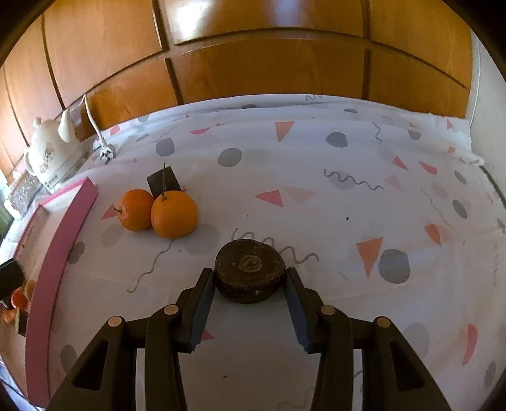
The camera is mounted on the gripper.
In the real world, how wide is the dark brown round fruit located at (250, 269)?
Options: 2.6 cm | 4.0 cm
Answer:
4.0 cm
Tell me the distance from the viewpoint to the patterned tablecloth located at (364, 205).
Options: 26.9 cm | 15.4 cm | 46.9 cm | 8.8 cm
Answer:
15.4 cm
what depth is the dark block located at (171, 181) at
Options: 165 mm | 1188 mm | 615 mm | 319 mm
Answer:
165 mm
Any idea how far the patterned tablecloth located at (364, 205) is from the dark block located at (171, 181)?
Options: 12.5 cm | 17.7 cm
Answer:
17.7 cm
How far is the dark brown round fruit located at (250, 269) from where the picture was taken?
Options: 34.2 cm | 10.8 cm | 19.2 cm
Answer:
10.8 cm
